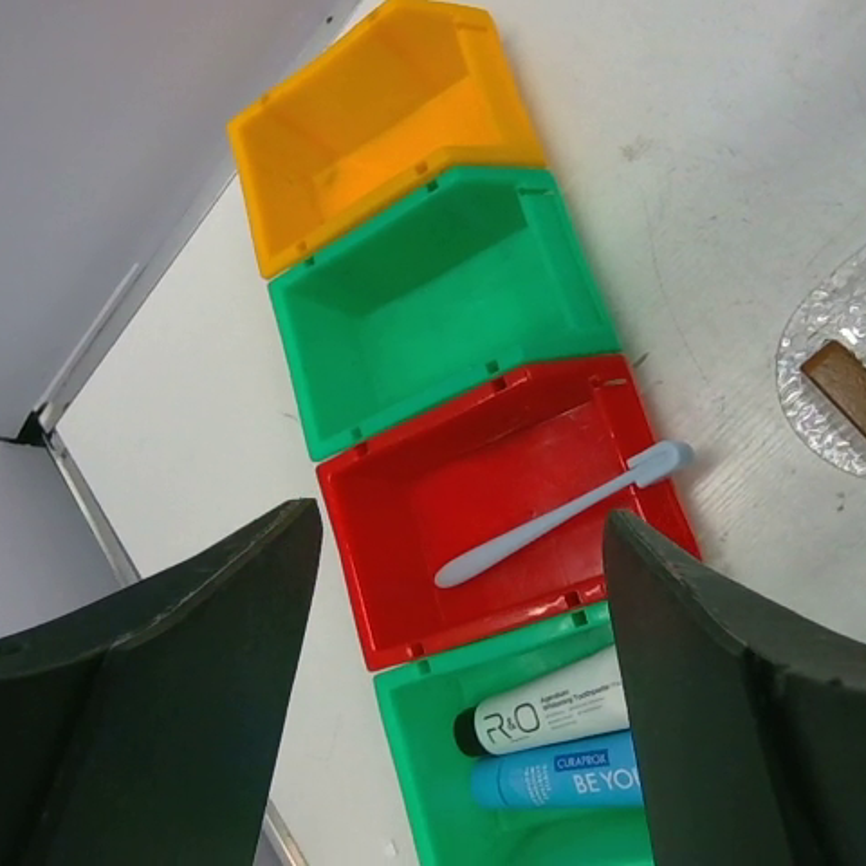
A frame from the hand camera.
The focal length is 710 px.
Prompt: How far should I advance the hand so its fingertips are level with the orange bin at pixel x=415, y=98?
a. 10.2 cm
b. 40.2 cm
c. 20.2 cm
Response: b

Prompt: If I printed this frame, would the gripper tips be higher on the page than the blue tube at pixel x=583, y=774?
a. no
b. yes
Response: b

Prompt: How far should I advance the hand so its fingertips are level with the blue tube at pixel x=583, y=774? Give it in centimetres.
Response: 1.6 cm

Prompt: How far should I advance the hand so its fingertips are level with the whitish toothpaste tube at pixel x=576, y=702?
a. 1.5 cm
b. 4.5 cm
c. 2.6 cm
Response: b

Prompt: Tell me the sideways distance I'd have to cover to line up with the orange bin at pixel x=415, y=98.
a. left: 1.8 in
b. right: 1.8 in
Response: a

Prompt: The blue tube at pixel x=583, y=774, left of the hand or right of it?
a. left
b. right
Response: b

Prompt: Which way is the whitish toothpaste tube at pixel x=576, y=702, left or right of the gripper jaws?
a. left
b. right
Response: b

